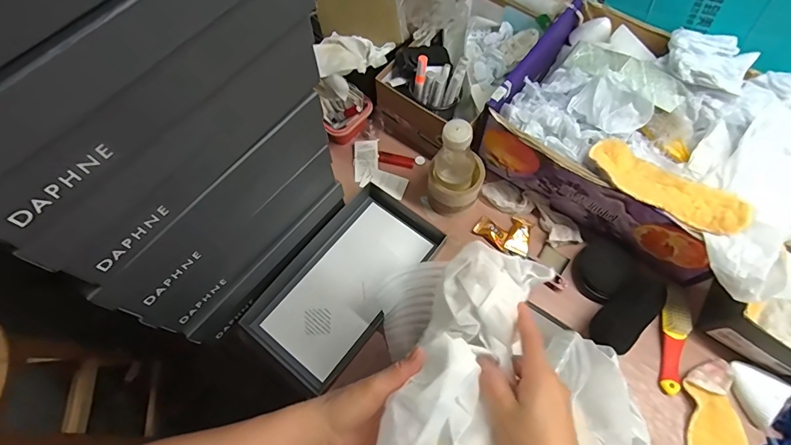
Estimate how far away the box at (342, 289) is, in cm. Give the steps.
Edges: (406, 206), (277, 363)
True span parallel to the image plane ≈ 33.1 cm
Apparent span = √((406 - 277)² + (363 - 206)²) = 203 px
Focal length ≈ 420 px
Depth = focal length × true span / apparent span = 420 × 33.1 / 203 = 68.5 cm
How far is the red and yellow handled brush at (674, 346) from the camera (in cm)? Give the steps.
Edges: (675, 284), (672, 396)
True span parallel to the image plane ≈ 16.2 cm
Apparent span = √((675 - 672)² + (396 - 284)²) = 112 px
Depth = focal length × true span / apparent span = 420 × 16.2 / 112 = 60.8 cm
